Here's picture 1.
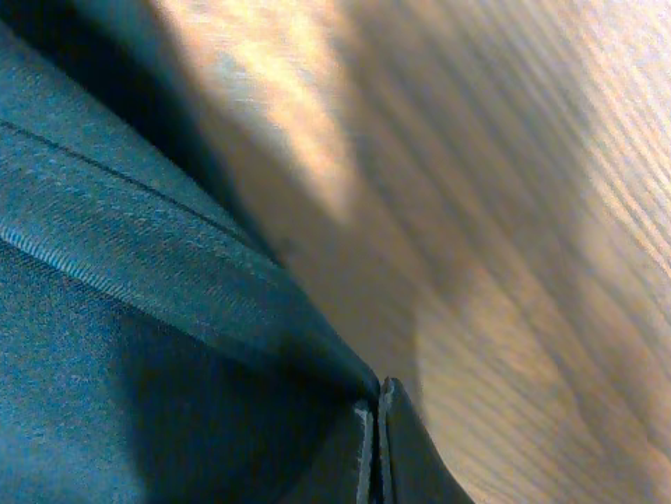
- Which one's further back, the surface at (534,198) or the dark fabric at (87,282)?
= surface at (534,198)
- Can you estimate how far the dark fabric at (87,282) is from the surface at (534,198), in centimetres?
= 14.5
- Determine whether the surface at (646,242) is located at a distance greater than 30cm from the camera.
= no
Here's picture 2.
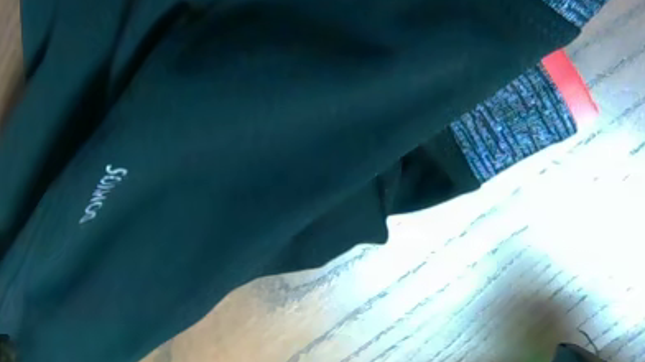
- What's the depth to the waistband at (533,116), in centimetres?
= 18.1
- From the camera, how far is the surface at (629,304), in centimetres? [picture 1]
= 18.1
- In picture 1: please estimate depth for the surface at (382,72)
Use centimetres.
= 14.1
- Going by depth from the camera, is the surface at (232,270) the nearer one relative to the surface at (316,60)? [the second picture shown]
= no
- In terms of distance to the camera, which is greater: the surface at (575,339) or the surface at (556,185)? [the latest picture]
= surface at (575,339)
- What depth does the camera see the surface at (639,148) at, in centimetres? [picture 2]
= 21.3
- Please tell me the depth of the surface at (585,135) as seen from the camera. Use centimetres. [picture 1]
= 16.8
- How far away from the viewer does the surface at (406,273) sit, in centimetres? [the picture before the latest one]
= 14.8
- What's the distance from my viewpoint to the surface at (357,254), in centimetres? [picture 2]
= 24.5
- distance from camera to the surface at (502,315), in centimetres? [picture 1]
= 16.1
